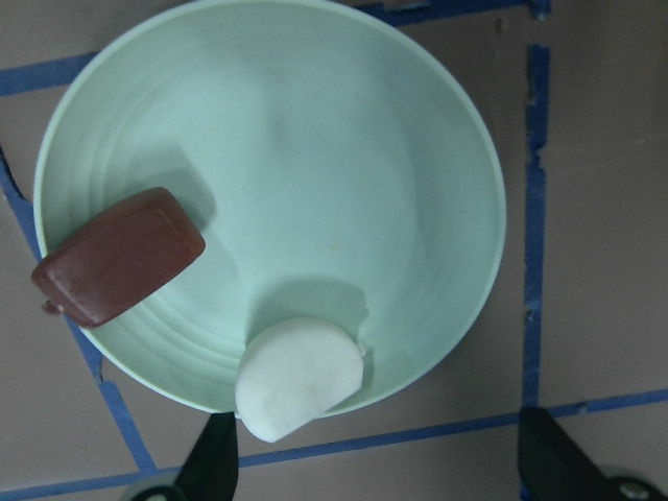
**Question:** what is distance between the point at x=109, y=415 and the point at x=630, y=386
Measure in m.
**Answer:** 0.33

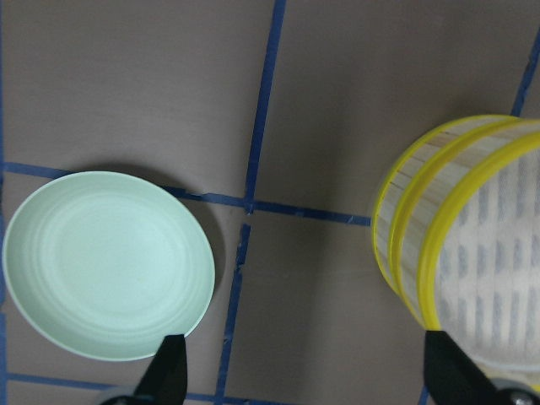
**Question:** what is distance between the point at x=518, y=319 and the point at x=279, y=149
Measure in m.
**Answer:** 0.28

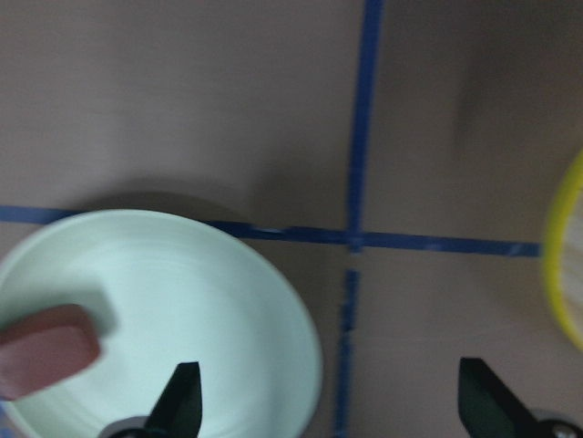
**Question:** what is distance between the point at x=93, y=141 and the point at x=341, y=198
Measure in m.
**Answer:** 0.15

